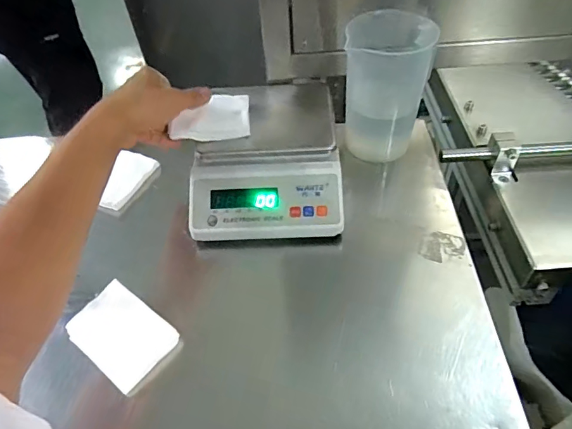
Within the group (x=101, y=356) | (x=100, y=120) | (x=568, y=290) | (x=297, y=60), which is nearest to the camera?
(x=100, y=120)

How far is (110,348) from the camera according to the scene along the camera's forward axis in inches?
17.92

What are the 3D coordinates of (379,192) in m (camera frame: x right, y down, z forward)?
(0.146, -0.035, 0.683)

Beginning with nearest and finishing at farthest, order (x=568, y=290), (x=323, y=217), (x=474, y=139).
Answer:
(x=323, y=217) < (x=474, y=139) < (x=568, y=290)

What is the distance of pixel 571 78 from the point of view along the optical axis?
0.781 m

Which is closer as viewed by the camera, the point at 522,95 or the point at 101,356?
the point at 101,356

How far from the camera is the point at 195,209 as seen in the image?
1.760 feet

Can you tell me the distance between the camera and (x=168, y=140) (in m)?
0.575

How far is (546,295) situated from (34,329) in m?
0.595

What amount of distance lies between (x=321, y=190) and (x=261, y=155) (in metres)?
0.089

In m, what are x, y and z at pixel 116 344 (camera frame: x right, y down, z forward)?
(-0.175, 0.135, 0.457)

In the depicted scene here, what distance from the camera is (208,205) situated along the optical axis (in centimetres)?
53.9

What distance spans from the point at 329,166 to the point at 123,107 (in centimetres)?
24.4

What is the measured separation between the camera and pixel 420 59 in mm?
539

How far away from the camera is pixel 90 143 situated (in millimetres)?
398

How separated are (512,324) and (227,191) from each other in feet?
1.998

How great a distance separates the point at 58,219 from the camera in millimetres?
373

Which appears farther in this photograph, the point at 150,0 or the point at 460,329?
the point at 150,0

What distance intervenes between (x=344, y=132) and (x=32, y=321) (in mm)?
460

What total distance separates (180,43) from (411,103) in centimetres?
144.8

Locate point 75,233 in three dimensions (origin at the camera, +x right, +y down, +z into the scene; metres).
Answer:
(-0.186, 0.017, 0.391)

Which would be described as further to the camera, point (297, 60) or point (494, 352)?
point (297, 60)

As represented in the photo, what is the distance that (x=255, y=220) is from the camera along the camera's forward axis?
0.533 metres
